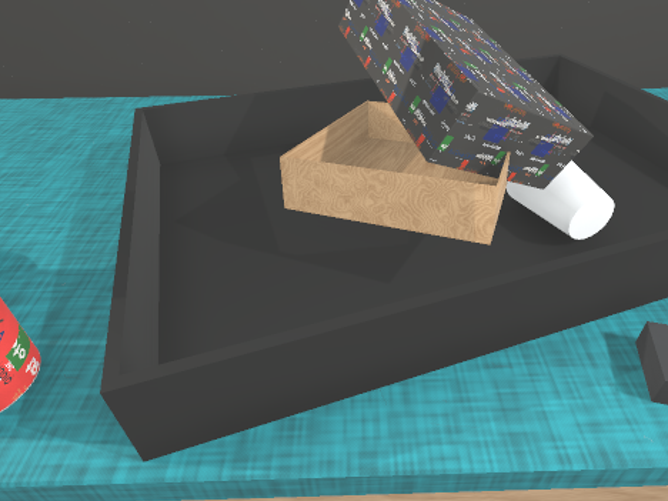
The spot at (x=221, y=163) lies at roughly 0.586 m from the camera.
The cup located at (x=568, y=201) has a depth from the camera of 0.402 m.
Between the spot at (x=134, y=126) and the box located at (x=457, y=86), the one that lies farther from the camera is the spot at (x=134, y=126).
